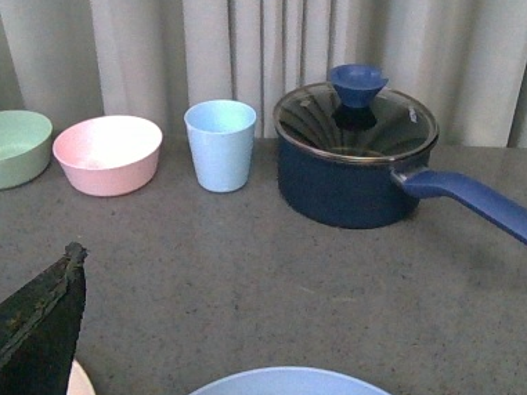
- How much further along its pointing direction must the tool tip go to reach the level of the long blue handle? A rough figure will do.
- 0.27 metres
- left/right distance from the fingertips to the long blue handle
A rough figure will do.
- right: 0.18 metres
